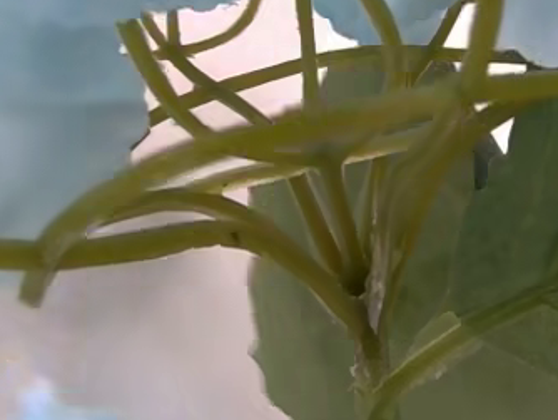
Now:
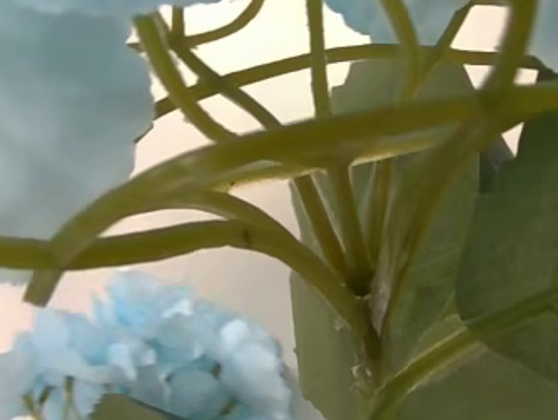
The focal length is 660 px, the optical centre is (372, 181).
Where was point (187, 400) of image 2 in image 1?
out of view
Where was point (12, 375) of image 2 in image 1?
out of view
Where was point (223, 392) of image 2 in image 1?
out of view
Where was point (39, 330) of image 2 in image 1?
out of view
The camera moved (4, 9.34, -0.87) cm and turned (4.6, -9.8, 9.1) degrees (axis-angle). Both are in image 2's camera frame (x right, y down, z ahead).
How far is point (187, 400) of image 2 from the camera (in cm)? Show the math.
In image 1: out of view, so can't triangulate
Depth by eye ≈ 26.9 cm
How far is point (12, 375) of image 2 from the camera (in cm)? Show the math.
In image 1: out of view, so can't triangulate
Depth by eye ≈ 27.8 cm
